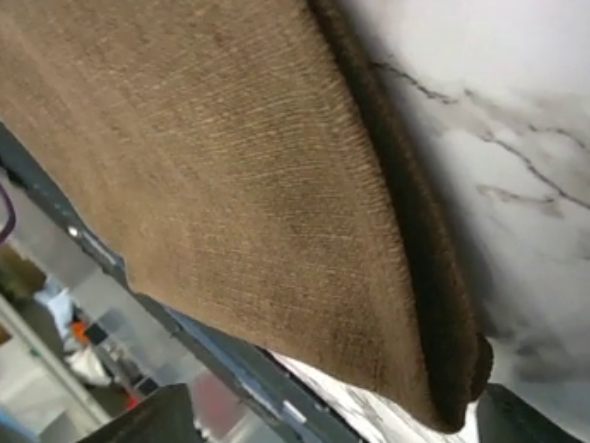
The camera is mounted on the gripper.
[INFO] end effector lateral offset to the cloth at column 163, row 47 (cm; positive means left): 4
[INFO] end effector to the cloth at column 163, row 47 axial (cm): 5
